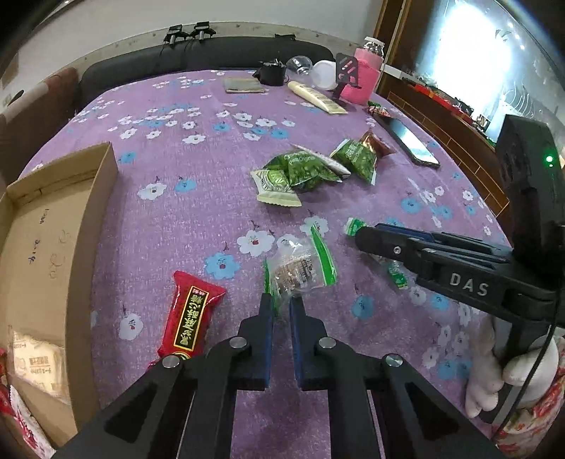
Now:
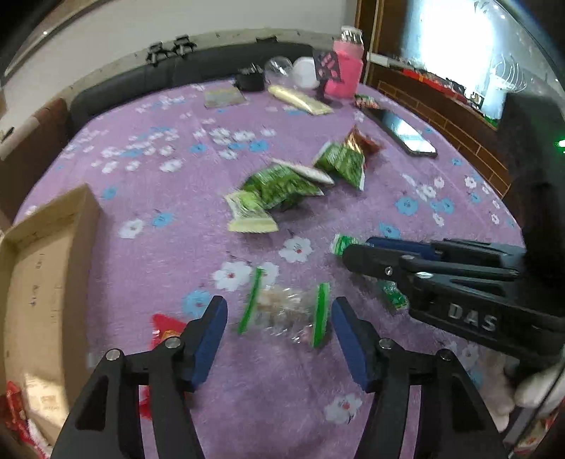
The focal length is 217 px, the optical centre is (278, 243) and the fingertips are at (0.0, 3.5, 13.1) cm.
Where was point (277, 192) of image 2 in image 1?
[301, 173]
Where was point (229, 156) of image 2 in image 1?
[252, 138]
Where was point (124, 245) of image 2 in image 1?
[143, 206]
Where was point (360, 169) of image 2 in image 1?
[373, 167]
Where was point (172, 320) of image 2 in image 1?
[194, 279]
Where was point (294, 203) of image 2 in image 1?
[314, 186]
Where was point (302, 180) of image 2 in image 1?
[323, 167]
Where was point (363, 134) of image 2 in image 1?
[377, 137]
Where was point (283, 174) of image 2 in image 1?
[308, 158]
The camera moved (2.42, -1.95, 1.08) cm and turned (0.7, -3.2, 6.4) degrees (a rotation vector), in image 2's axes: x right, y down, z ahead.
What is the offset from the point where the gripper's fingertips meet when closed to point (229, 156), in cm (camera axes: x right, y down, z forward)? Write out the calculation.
Match in image 1: (252, 138)
Lens distortion: small
Corrected for the turn = (252, 138) rotated by (-0.7, 3.2, -6.4) degrees = (253, 145)
Parallax in x = 253 − 229 = 24 px
Pixels from centre = 253 − 278 = -25 px
Depth = (focal length × move right − pixels from centre × move ahead) ÷ parallax = (217 × 2.42 − (-25) × 1.08) ÷ 24 = (525.14 − (-27)) ÷ 24 = 552.14 ÷ 24 = 23.0 cm
Right of the camera ≈ -5.6 cm
Down from the camera ≈ -9.9 cm
Offset = (right, down, depth) − fingertips = (-5.6, -9.9, 23.0) − (0.0, 3.5, 13.1) = (-5.6, -13.4, 9.9) cm
Between the fingers? no
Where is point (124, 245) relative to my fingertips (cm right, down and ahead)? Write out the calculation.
Match in image 1: (143, 206)
Lens distortion: too large to triangulate
Estimated depth ≈ 15.5 cm
Right of the camera ≈ -13.5 cm
Down from the camera ≈ 0.2 cm
Offset = (right, down, depth) − fingertips = (-13.5, 0.2, 15.5) − (0.0, 3.5, 13.1) = (-13.5, -3.3, 2.4) cm
Between the fingers? no
